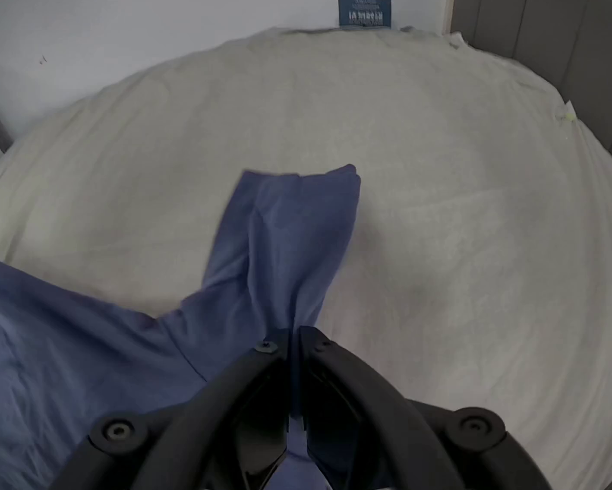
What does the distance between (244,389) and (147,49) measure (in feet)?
3.28

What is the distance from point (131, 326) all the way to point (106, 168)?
0.24 m

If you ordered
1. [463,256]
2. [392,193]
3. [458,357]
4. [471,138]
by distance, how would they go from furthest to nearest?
[471,138]
[392,193]
[463,256]
[458,357]

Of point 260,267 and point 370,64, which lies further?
point 370,64

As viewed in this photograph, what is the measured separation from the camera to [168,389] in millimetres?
125

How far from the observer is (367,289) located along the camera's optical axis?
6.12 inches

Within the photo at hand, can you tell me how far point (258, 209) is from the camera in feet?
0.58

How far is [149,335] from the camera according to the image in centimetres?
13.8

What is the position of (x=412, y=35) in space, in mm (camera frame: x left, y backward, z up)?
(-303, -463, 565)

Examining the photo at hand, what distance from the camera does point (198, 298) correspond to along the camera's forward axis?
0.15 m

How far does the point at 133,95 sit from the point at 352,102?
19.10 inches

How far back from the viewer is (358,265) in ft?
0.54

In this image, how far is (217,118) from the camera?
26.3 cm

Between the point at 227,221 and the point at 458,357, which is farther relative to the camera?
the point at 227,221

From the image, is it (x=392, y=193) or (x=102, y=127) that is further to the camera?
(x=102, y=127)

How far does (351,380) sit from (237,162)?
0.683 feet

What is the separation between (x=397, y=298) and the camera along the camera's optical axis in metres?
0.15

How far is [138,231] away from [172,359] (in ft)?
0.40

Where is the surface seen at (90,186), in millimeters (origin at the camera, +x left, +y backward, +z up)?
(281, -231, 69)

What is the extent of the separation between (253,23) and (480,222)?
830 millimetres

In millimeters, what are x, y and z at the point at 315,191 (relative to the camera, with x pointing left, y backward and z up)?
(-7, -178, 39)

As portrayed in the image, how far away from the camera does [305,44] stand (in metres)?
0.42

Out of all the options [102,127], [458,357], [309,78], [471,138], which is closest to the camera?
[458,357]
